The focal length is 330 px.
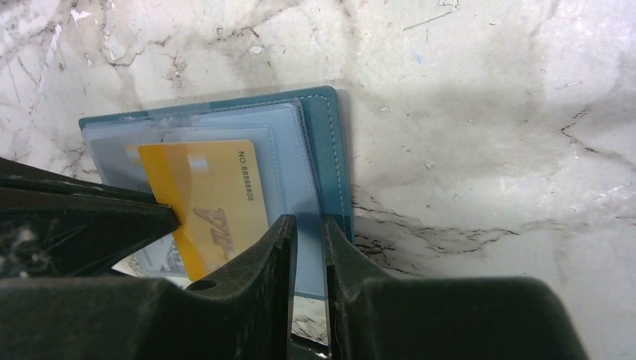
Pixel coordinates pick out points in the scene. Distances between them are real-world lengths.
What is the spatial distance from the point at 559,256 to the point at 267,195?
4.67 inches

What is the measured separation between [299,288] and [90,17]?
0.199 m

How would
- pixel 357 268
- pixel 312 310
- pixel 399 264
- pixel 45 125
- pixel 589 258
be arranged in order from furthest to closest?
1. pixel 45 125
2. pixel 312 310
3. pixel 399 264
4. pixel 589 258
5. pixel 357 268

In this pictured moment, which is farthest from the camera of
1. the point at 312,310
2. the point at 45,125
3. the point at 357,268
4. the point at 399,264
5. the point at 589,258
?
the point at 45,125

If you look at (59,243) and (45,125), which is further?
(45,125)

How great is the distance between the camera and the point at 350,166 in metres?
0.144

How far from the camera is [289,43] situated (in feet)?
0.465

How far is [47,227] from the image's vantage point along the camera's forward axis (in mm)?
127

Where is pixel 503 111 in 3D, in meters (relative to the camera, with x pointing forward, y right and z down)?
(0.114, 0.065, -0.025)

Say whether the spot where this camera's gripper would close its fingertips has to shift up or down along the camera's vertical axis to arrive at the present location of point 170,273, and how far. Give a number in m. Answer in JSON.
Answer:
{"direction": "down", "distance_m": 0.039}

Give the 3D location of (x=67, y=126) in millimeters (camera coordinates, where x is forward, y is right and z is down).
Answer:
(227, -178, -39)

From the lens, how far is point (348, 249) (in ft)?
0.329

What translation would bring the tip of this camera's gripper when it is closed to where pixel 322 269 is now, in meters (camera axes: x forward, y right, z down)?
(0.009, 0.006, 0.024)

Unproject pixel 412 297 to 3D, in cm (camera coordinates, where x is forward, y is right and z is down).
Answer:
(3.2, 0.9, 1.1)

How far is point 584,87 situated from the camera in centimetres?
10.3

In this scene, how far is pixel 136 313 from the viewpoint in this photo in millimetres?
32

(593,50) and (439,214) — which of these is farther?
(439,214)

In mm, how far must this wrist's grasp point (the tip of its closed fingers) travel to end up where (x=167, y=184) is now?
71

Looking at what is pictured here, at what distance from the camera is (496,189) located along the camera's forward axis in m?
0.121

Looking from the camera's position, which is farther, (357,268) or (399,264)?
(399,264)

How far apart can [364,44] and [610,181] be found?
0.320 feet

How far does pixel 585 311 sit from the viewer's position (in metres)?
0.118

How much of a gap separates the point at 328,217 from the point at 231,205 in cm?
5.0

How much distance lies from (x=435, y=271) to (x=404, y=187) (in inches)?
1.53

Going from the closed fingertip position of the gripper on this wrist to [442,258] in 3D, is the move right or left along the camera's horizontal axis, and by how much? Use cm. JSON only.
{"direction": "right", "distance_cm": 5.7}

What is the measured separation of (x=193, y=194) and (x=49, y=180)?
0.056 m

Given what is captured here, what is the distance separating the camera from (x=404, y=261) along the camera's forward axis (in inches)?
5.64
